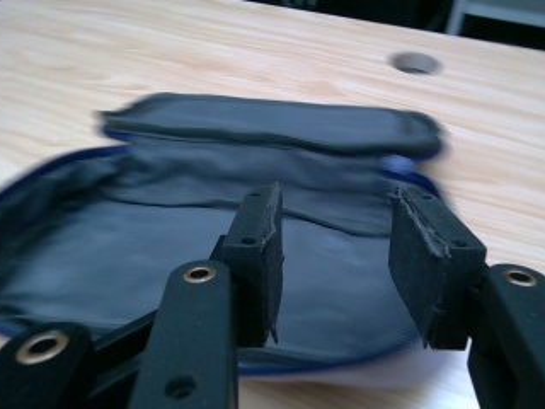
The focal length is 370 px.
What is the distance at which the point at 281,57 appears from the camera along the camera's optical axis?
0.373m

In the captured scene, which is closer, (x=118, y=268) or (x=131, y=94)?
(x=118, y=268)

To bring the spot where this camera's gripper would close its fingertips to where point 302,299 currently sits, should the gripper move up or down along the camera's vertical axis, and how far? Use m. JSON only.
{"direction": "down", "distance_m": 0.039}

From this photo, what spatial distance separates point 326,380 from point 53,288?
138mm

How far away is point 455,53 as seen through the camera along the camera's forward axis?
1.187 feet

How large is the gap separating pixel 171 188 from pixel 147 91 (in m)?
0.152

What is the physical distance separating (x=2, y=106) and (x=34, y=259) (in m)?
0.200

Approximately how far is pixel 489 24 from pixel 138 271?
85.24 inches

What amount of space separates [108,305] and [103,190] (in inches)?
3.03

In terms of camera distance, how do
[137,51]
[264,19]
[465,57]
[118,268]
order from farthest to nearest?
[264,19], [137,51], [465,57], [118,268]

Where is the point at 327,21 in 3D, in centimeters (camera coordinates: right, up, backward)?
(6.6, 21.8, -43.5)

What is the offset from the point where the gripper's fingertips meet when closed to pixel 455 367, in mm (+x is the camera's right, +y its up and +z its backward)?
(60, -65, -43)

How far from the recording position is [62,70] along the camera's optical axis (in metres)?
0.374

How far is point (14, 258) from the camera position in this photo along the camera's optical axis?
7.96 inches

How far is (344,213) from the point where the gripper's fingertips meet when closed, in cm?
10.2

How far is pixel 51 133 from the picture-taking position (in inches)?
11.81

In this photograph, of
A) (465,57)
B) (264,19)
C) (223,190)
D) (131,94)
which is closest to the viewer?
(223,190)

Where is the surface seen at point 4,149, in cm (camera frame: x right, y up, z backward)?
(-19.5, 4.1, -28.9)

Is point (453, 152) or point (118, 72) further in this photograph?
point (118, 72)

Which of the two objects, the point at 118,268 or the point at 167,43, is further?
the point at 167,43

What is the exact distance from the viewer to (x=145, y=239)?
20.8cm

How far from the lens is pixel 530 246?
0.638 feet

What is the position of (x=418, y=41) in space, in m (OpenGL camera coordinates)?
(0.157, 0.176, -0.385)

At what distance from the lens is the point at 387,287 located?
6.99 inches

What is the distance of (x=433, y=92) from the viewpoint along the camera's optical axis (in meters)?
0.313

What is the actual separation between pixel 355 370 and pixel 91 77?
0.347 metres

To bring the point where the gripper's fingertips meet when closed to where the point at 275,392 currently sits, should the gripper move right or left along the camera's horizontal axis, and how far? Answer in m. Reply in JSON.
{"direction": "left", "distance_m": 0.018}
